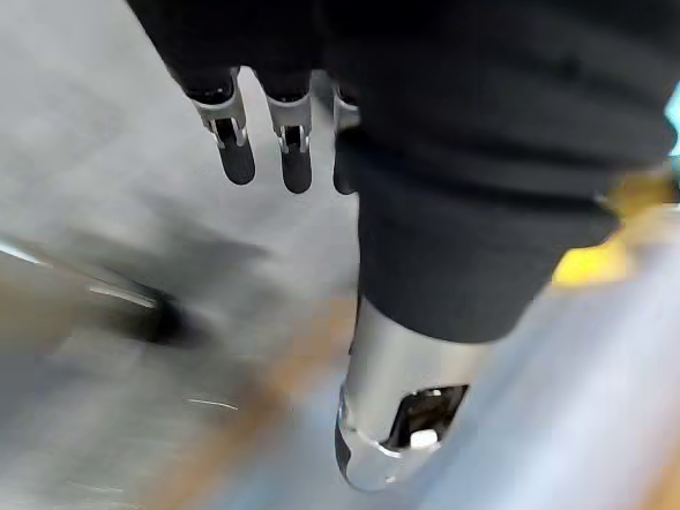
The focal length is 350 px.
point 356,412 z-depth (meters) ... 0.166
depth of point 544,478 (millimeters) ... 193
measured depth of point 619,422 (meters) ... 0.204
